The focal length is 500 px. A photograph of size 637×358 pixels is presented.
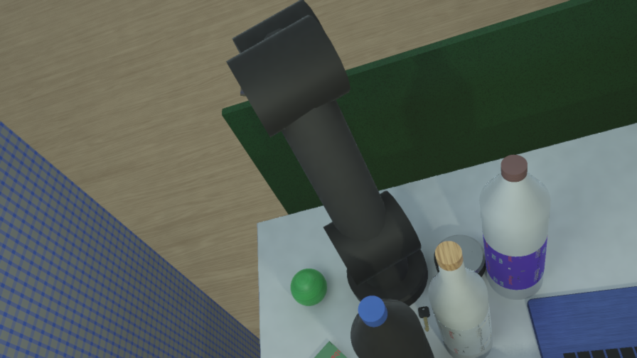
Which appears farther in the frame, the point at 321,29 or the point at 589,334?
the point at 589,334

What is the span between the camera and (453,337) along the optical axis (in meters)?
0.70

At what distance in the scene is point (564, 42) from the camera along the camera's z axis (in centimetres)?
100.6

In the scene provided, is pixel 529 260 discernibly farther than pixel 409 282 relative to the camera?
No

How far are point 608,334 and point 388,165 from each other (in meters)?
0.63

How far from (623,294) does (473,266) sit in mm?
220

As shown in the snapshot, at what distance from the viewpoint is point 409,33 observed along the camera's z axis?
2.51 m

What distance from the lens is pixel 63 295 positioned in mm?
829

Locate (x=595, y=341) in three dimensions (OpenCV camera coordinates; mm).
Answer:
(406, 238, 736)

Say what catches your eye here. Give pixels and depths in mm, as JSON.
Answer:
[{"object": "ball", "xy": [308, 287], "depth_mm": 873}, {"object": "key", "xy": [424, 315], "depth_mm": 842}, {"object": "bottle", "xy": [388, 330], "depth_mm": 564}]

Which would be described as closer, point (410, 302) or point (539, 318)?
point (539, 318)

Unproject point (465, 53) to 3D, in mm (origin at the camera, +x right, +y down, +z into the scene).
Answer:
(293, -251, 1003)

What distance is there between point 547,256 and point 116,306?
78.4cm

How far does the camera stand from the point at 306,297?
2.870ft

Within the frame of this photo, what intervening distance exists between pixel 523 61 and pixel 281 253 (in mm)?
633

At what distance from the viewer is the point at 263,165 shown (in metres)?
1.21

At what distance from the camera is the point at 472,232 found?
35.72 inches

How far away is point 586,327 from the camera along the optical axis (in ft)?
2.46
